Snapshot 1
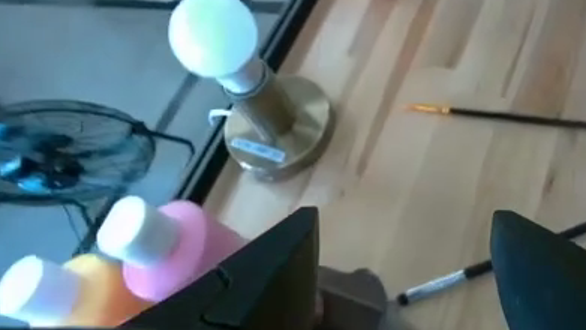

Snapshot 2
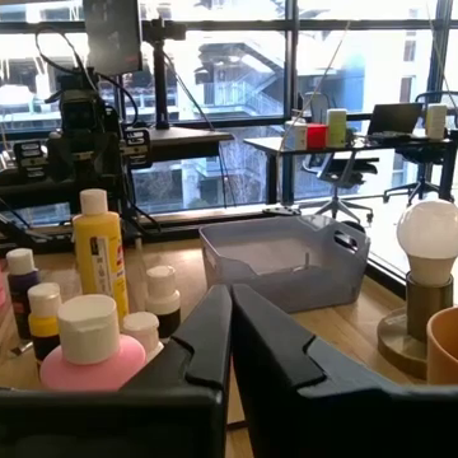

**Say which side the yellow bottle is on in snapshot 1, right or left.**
left

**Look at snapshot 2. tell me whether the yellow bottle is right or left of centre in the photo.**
left

